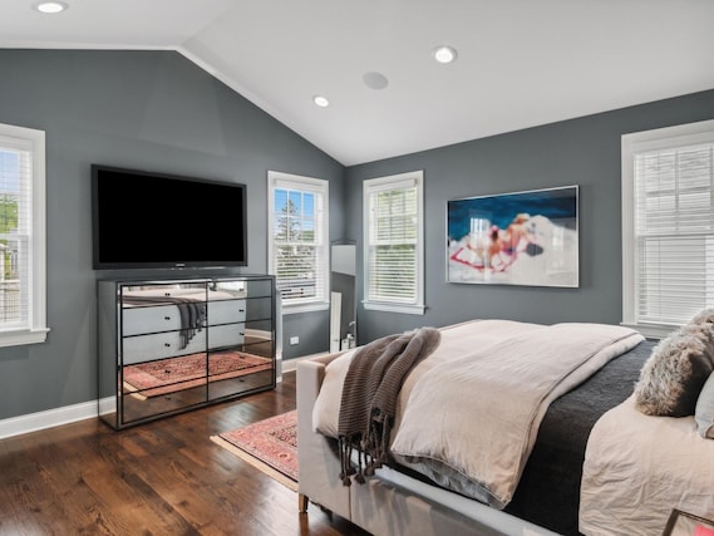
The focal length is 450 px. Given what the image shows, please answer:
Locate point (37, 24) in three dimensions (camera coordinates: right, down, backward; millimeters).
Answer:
(-2059, -1567, -2902)

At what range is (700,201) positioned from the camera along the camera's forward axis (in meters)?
3.24

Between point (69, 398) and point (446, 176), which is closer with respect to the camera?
point (69, 398)

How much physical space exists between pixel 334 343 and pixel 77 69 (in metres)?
3.60

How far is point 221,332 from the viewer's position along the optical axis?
13.3 ft

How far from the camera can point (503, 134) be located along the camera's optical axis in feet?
14.0

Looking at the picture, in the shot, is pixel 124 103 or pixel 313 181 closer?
pixel 124 103

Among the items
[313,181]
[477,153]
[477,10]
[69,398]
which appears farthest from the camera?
[313,181]

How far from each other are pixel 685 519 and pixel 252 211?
4347mm

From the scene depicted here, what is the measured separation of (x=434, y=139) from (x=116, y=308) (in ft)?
10.9

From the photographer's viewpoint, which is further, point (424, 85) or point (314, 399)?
point (424, 85)

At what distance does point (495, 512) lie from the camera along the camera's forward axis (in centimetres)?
161

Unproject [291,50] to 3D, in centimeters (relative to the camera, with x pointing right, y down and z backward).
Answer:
(-55, -183, -379)

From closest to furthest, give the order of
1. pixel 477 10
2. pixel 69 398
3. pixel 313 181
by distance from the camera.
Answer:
pixel 477 10 < pixel 69 398 < pixel 313 181

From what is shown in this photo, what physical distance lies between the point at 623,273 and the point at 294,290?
330 centimetres

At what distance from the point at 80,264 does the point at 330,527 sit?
2.85 meters

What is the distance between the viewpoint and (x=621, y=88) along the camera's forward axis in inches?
132

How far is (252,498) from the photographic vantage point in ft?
8.00

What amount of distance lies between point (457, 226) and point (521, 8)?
6.92 feet

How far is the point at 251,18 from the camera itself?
3.50m

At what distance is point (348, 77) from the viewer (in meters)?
3.97

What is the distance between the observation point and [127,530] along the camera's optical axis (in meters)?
2.16

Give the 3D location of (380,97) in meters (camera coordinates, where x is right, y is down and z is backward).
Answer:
(0.22, -1.58, -4.15)
